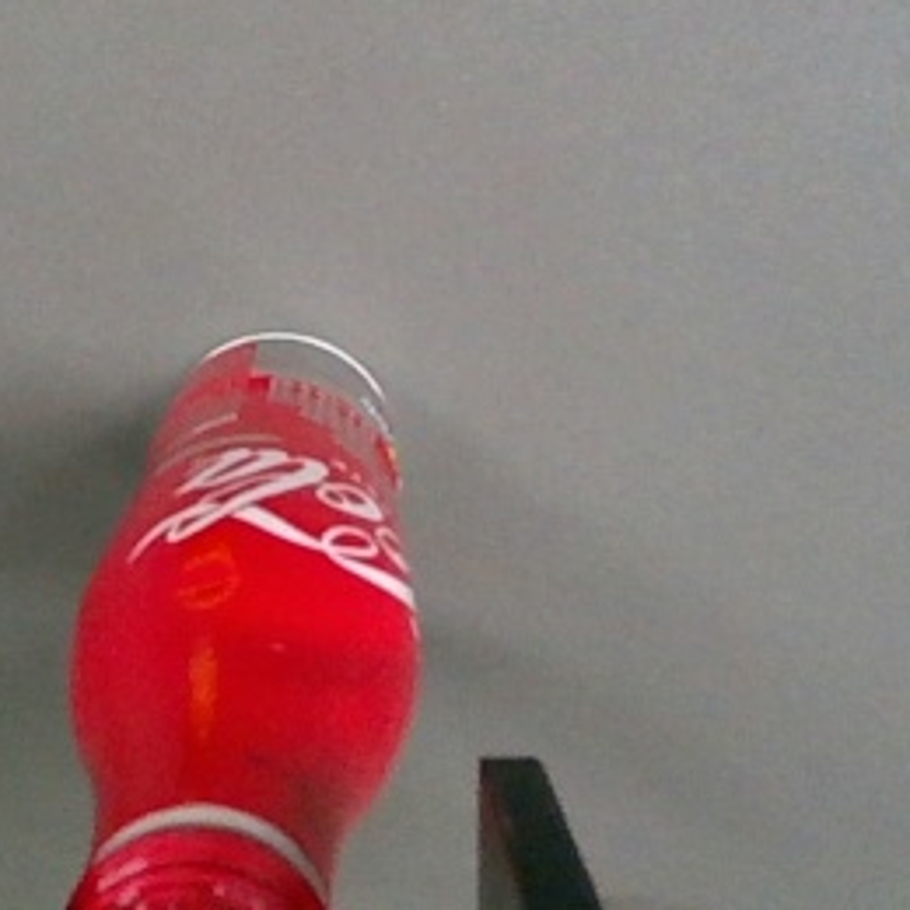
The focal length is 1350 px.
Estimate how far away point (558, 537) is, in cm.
30.5
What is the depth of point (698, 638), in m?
0.31
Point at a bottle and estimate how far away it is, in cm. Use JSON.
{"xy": [246, 656], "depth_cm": 15.6}
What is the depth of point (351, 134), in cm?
28.4
